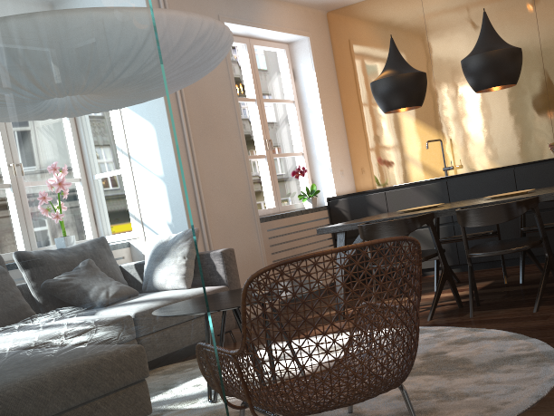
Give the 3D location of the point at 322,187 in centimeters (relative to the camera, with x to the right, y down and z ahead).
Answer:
(47, -21, 825)

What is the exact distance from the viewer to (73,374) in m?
1.97

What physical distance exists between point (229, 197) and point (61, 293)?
4734mm

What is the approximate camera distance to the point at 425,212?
17.1 ft

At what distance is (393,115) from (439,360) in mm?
4780

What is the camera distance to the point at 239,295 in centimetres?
403

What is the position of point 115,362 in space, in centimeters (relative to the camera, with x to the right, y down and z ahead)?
(-38, 37, 189)

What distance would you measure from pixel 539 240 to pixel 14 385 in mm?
3560

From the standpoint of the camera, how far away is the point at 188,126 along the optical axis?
20.8 feet

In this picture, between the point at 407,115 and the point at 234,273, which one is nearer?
the point at 234,273

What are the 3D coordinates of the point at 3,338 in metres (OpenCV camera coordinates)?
(-0.71, 0.34, 2.09)

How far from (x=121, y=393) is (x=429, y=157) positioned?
258 inches

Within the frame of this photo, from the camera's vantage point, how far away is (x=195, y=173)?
6369mm

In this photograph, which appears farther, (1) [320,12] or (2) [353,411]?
(1) [320,12]

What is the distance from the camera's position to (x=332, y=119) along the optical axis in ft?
27.5

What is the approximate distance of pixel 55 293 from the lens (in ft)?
6.46

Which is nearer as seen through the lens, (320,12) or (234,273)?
(234,273)

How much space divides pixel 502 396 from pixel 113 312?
174 cm

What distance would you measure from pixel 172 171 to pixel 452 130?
258 inches

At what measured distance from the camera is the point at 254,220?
693 centimetres

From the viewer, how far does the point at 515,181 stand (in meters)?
6.94

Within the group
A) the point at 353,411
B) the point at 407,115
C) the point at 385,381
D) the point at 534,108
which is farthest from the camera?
the point at 407,115

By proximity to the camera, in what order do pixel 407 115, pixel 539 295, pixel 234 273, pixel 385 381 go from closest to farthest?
pixel 385 381, pixel 539 295, pixel 234 273, pixel 407 115
